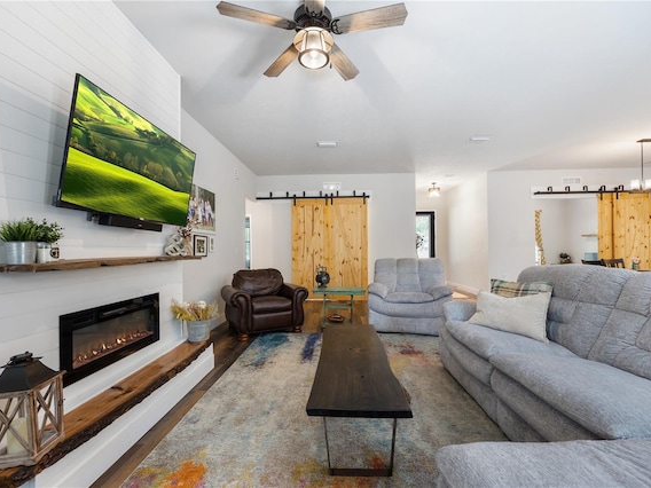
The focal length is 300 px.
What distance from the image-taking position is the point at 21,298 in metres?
1.39

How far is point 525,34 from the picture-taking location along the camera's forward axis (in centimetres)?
227

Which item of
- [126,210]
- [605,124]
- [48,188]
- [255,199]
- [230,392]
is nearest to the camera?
[48,188]

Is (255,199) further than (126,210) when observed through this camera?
Yes

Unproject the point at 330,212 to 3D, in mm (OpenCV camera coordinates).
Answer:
(111, -683, 6583)

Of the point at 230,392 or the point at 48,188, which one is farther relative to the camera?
the point at 230,392

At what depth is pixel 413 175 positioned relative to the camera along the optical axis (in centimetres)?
661

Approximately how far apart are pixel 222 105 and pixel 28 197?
2.30 metres

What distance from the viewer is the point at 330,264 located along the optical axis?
658 centimetres

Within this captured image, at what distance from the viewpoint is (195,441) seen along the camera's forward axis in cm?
186

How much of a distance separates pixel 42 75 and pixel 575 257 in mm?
9898

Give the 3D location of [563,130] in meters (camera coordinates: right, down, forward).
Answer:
(3.21, -1.54, 4.14)

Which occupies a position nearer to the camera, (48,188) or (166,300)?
(48,188)

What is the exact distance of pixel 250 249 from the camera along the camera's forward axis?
24.0 feet

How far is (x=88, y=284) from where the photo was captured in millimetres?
1775

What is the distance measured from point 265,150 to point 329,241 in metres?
2.44

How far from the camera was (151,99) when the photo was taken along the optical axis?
95.2 inches

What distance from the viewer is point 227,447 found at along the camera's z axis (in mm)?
1802

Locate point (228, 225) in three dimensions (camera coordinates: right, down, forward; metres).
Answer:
(-1.57, -0.31, 4.92)

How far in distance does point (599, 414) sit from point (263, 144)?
4545mm

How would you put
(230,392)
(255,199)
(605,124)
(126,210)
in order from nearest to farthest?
(126,210), (230,392), (605,124), (255,199)

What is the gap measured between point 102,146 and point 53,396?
128 centimetres

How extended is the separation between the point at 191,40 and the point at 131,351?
2.31 m
